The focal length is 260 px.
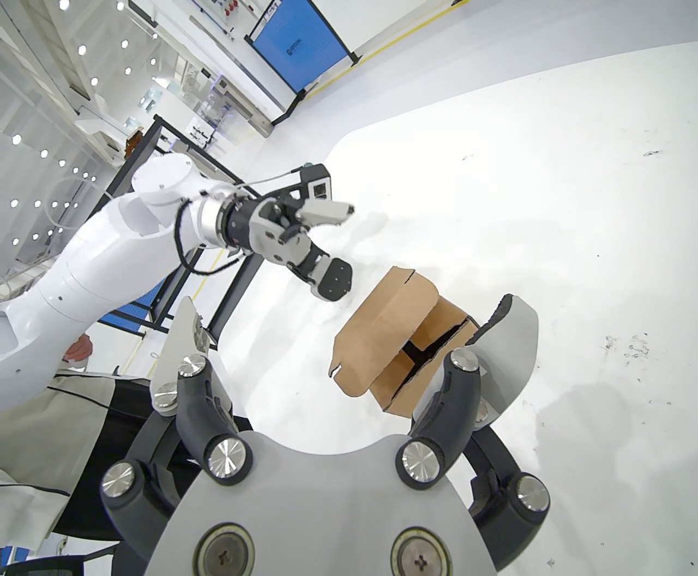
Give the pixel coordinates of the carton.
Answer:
(398, 333)

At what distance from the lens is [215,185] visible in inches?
11.81

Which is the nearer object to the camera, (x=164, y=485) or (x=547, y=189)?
(x=164, y=485)

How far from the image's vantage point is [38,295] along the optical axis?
0.310 meters

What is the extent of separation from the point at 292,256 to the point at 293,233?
0.143 ft

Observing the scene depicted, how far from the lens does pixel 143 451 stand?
7.0 centimetres

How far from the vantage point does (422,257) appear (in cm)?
30.6

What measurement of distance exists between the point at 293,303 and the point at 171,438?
1.243ft

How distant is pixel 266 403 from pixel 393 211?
336 millimetres

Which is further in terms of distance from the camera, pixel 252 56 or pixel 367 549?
pixel 252 56

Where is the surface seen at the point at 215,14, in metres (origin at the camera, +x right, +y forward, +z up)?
(-1.260, 2.637, 2.895)

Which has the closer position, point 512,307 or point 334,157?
point 512,307

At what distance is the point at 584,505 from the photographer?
0.132 meters

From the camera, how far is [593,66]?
0.809 ft

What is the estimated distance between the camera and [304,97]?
3230 mm

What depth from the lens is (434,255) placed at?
296 mm

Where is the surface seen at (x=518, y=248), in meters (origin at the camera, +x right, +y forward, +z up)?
(0.172, 0.231, 0.029)

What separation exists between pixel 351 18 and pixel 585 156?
2.896 metres
